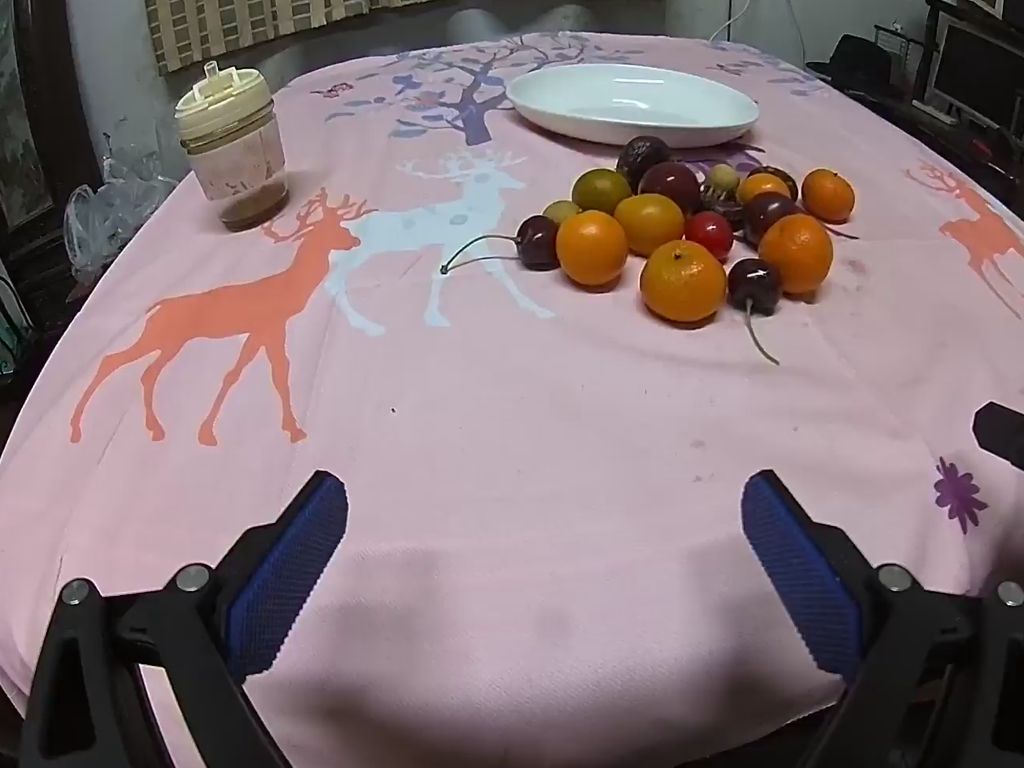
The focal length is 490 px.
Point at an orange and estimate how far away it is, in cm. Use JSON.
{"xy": [683, 277], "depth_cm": 22.0}
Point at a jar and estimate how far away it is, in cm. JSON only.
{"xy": [228, 127], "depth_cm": 27.3}
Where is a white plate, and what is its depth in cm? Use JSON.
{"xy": [609, 103], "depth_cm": 48.8}
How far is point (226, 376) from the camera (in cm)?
21.5
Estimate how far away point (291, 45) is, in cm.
99.3
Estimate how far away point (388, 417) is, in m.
0.195
